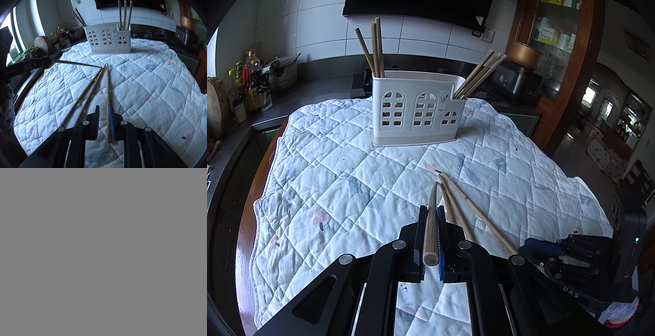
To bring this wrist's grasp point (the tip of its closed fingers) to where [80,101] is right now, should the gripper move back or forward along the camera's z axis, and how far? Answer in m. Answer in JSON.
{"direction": "forward", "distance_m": 0.056}

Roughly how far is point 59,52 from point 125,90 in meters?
0.825

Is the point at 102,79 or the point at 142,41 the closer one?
the point at 102,79

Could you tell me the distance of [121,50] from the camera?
308 mm

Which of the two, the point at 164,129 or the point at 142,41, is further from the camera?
the point at 142,41

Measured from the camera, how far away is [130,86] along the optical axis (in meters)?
0.191

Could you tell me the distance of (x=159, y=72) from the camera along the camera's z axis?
20.7cm

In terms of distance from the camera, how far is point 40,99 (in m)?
0.221

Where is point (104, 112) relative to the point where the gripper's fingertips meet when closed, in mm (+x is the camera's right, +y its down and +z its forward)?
(2, 13, 28)

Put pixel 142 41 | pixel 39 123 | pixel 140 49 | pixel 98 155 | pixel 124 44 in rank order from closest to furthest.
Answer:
1. pixel 98 155
2. pixel 39 123
3. pixel 124 44
4. pixel 140 49
5. pixel 142 41

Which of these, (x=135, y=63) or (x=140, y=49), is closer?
(x=135, y=63)

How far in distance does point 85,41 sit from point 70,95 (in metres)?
0.741

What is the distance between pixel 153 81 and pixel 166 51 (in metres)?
0.296

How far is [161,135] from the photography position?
99 millimetres

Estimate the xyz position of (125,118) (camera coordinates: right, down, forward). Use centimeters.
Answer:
(4.3, 5.9, 14.1)

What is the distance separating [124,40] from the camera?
27.1cm

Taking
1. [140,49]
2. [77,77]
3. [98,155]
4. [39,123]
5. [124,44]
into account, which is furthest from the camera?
[140,49]

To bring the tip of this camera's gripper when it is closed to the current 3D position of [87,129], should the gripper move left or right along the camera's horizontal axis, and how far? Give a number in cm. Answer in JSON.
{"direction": "left", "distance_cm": 1.7}

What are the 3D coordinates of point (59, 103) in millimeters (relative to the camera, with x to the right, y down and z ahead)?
(-122, 43, 193)

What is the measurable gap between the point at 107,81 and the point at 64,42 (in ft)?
2.908

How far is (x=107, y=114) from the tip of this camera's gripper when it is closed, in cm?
2.8

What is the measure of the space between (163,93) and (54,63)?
22.73 inches

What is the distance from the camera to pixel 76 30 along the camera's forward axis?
0.795m

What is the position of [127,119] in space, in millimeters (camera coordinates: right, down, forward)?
(46, 61, 138)

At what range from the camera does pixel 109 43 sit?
0.296 metres

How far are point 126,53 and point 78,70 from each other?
21.0cm

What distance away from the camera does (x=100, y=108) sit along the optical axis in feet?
0.539
